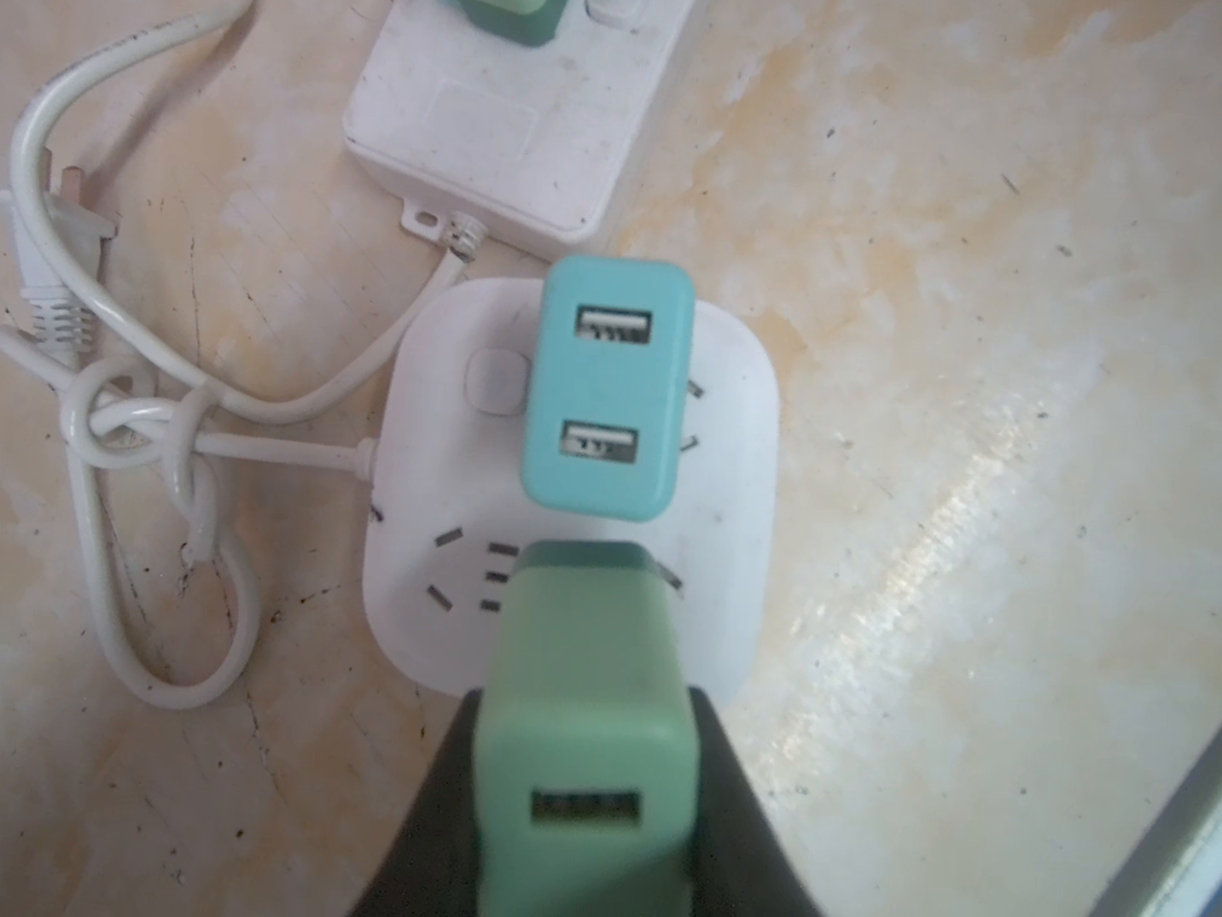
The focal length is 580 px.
For the green plug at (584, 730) versus the teal charger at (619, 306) in the camera frame, the vertical direction is down.
the teal charger is the destination; in depth from the camera, the green plug goes farther
